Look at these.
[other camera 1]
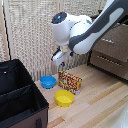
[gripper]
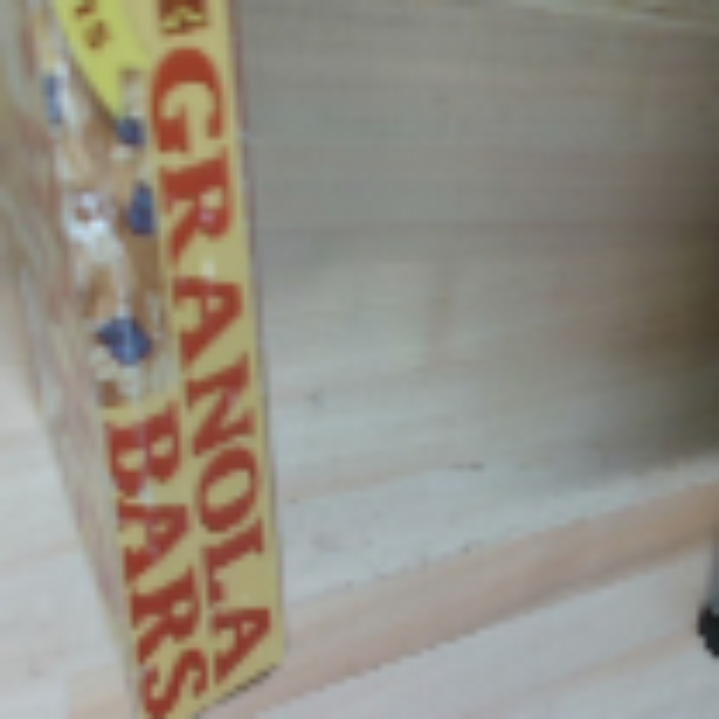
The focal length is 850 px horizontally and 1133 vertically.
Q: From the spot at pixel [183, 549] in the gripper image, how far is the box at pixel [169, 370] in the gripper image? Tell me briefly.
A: ~0.029 m
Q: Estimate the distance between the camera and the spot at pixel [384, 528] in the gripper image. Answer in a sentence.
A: That's 0.379 m.
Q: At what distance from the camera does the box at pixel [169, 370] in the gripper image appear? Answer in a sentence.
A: It's about 0.171 m away.
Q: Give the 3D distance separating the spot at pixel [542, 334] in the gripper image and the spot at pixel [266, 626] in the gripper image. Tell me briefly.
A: Roughly 0.238 m in a straight line.
